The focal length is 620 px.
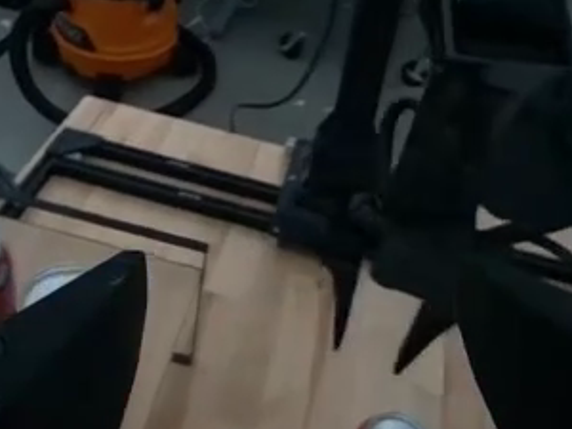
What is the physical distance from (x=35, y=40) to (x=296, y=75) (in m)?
1.12

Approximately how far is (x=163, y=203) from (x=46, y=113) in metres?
1.58

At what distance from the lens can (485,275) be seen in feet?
0.33

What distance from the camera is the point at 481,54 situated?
13.49 inches

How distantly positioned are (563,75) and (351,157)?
410mm

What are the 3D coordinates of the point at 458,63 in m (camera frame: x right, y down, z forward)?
(0.093, -0.082, 0.335)

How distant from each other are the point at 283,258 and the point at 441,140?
445mm

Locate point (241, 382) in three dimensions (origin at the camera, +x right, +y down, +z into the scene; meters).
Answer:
(-0.047, 0.171, 0.642)

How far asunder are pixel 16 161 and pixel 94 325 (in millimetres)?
2162

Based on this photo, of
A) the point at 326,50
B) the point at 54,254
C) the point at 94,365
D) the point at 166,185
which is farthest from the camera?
the point at 326,50

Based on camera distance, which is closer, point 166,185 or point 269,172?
point 166,185

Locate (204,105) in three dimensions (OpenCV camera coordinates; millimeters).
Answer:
(-330, -440, 2466)

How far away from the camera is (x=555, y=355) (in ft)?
0.27

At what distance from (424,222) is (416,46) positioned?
2949mm

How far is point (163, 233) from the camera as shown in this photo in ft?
2.49

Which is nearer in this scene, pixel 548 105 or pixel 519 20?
pixel 548 105

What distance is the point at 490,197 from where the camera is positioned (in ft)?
1.05

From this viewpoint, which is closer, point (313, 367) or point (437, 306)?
point (437, 306)

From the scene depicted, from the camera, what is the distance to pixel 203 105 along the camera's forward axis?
2.46m

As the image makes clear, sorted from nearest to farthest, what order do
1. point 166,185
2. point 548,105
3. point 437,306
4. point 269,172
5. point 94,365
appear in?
1. point 94,365
2. point 548,105
3. point 437,306
4. point 166,185
5. point 269,172

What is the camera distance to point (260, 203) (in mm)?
832

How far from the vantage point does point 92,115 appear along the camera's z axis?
91.7cm

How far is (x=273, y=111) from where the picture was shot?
2.52m
